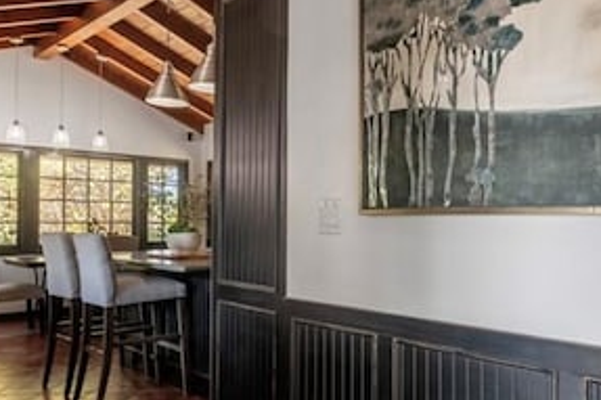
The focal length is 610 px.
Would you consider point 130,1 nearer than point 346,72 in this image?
No

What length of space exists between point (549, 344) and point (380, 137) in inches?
34.9

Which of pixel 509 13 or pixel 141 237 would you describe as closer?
pixel 509 13

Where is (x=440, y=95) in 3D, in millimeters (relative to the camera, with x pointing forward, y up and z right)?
(1793, 317, 428)

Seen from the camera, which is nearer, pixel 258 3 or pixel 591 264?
pixel 591 264

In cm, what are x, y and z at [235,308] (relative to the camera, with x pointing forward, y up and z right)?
(287, -49, -26)

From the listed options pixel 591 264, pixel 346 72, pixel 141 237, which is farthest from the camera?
pixel 141 237

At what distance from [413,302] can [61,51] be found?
23.9ft

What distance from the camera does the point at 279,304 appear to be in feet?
8.25

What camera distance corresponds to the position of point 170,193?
31.8ft

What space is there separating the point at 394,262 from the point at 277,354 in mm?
803

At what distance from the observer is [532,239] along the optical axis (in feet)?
4.92

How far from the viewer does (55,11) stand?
6.92 m

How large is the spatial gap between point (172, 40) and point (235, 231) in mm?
5111

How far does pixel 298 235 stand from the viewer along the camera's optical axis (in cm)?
241

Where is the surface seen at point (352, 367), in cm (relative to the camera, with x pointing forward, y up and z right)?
(211, -58, 19)

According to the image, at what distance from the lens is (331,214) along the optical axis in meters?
2.24

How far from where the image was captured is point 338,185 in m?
2.21

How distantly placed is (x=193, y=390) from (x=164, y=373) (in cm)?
54

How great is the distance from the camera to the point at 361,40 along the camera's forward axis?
2.10 metres

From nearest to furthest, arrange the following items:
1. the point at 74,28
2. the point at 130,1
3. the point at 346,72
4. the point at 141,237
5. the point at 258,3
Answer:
the point at 346,72 < the point at 258,3 < the point at 130,1 < the point at 74,28 < the point at 141,237

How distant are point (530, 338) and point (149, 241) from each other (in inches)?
333

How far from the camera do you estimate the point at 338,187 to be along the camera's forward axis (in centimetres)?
221
